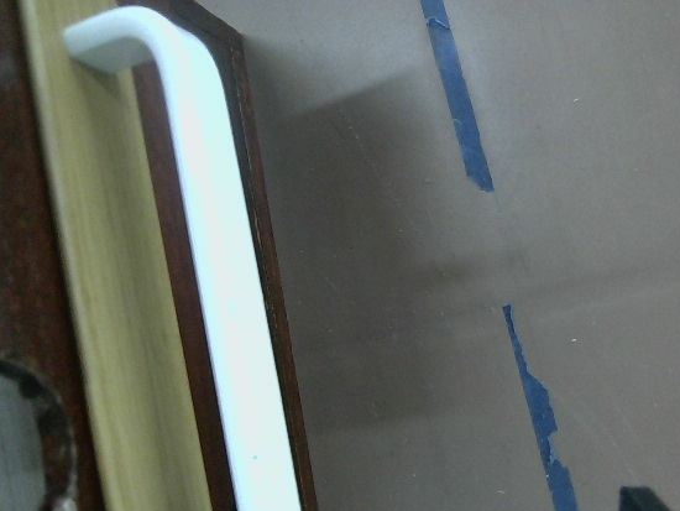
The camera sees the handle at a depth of 0.139 m.
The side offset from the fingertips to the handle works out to 0.081 m left.
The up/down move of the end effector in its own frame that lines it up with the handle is 0.123 m up.
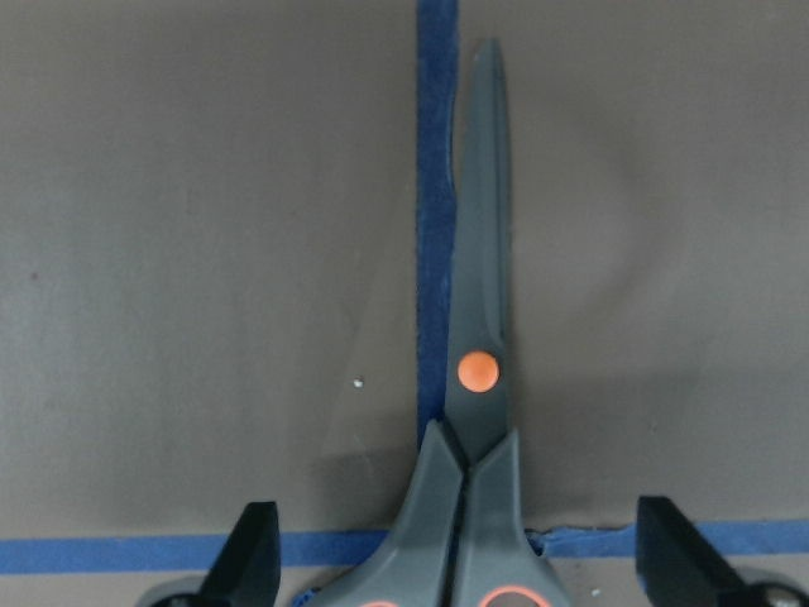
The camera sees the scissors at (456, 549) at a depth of 0.156 m.
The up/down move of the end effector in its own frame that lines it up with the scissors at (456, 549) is 0.007 m down.
